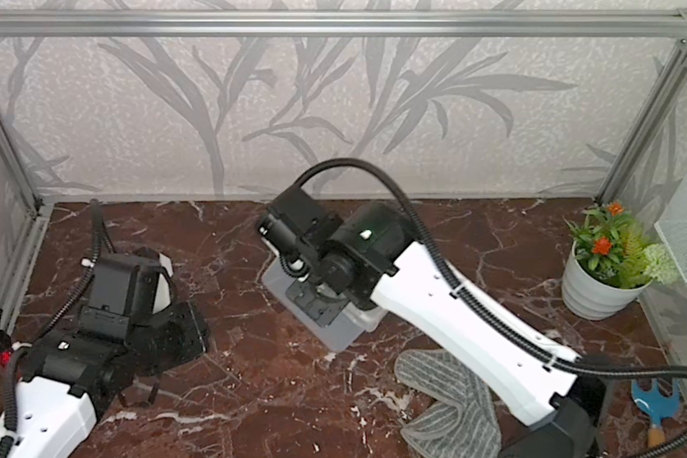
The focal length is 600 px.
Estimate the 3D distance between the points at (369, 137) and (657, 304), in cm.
61.6
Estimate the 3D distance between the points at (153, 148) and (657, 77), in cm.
91.8
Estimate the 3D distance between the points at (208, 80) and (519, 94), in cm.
56.0
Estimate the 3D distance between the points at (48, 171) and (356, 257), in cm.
89.1
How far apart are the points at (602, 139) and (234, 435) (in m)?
0.882
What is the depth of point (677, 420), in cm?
93.1
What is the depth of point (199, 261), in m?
1.140
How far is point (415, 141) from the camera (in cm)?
117.1
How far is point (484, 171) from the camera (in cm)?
122.8
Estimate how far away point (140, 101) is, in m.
1.094
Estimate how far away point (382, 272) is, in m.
0.533
